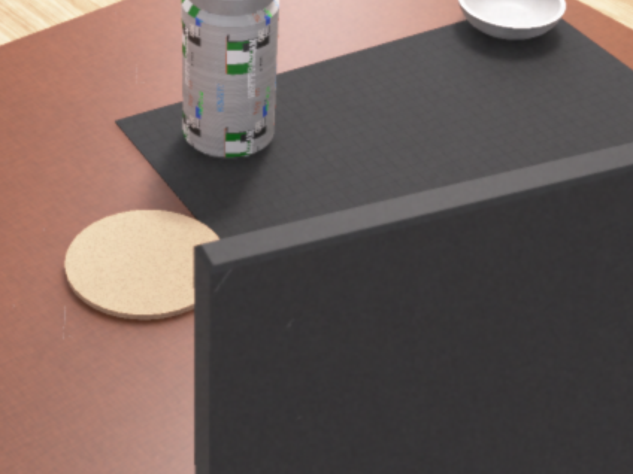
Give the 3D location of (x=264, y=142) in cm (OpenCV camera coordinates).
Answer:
(-3.5, -6.4, 93.0)

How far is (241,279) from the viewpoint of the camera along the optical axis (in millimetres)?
236

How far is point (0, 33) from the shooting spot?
2.747 m

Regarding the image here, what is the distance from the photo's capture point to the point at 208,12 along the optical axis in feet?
2.824

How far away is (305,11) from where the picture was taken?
108.8 centimetres

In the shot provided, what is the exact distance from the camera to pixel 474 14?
105.0cm

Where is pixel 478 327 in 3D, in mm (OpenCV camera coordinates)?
(32, 18, 272)

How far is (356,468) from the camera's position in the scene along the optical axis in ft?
0.931

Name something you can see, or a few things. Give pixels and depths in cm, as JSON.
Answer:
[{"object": "bowl", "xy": [511, 5], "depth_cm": 110.0}, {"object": "coaster", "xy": [138, 264], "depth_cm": 83.5}, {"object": "jar", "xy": [229, 54], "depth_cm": 87.1}]

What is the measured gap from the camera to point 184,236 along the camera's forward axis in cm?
85.8

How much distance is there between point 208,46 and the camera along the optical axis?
870 mm
